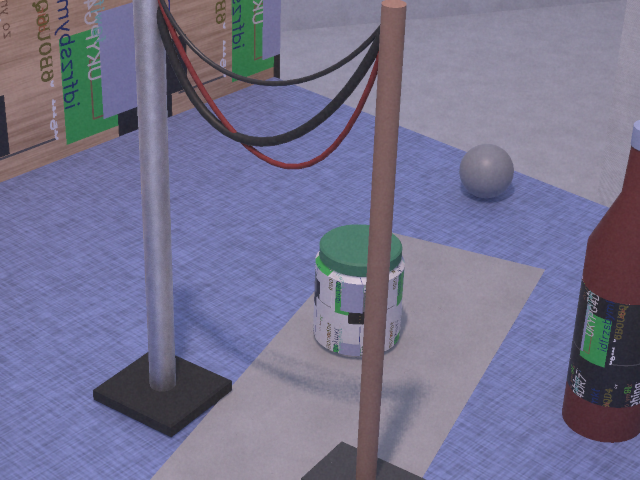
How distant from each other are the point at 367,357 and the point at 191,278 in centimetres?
41.9

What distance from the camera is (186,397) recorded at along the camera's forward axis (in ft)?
3.966

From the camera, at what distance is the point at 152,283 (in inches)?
45.57

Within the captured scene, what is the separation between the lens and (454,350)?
131.5 centimetres

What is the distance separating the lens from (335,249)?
4.153 ft

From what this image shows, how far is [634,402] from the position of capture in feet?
3.854

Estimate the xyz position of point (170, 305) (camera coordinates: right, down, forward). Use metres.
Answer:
(-0.135, 0.059, 1.175)

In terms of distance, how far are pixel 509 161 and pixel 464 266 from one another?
18.4 centimetres

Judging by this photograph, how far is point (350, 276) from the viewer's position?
1.252 metres

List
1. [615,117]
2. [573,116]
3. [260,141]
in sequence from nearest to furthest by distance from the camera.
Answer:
[260,141]
[615,117]
[573,116]

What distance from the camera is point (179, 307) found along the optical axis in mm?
1370

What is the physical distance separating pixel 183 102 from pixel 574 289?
0.645 metres

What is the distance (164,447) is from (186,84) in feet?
1.102

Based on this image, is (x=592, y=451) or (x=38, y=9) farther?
(x=38, y=9)

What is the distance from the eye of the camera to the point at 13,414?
47.39 inches

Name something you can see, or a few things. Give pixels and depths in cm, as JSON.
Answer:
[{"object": "ball", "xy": [486, 171], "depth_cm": 156.2}]

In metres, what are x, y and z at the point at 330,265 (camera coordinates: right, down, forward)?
(0.010, 0.025, 1.258)

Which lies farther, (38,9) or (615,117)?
(615,117)
